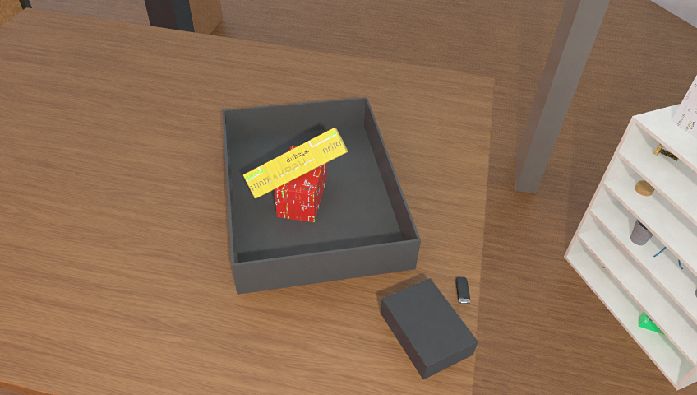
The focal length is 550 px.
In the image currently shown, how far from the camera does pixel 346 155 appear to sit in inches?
44.74

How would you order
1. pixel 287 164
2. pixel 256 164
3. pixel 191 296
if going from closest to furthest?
pixel 191 296 < pixel 287 164 < pixel 256 164

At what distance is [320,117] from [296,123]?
54 mm

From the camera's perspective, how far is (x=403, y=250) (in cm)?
89.4

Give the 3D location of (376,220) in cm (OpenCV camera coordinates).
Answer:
(5.2, 4.3, 101.0)

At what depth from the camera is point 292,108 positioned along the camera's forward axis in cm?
113.7

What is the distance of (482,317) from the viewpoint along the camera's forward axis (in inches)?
77.39

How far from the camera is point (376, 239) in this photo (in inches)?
38.49

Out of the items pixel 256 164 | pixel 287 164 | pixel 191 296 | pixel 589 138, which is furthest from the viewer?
pixel 589 138

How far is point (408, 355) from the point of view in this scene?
81.8 centimetres

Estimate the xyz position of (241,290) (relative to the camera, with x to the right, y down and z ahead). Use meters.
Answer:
(-0.172, 0.148, 0.884)

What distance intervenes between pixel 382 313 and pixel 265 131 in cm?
49.7

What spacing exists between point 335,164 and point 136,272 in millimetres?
427

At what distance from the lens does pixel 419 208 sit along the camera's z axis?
1.039 meters

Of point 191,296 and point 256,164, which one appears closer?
point 191,296

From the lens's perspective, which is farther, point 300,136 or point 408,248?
point 300,136

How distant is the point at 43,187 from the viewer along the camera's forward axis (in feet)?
3.437

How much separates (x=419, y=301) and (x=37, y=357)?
0.568m

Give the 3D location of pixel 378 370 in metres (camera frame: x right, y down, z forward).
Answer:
(0.044, 0.253, 0.805)

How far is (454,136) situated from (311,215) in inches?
15.66

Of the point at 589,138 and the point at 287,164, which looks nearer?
the point at 287,164

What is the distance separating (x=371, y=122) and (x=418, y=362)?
0.521m

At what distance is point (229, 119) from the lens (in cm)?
112.7
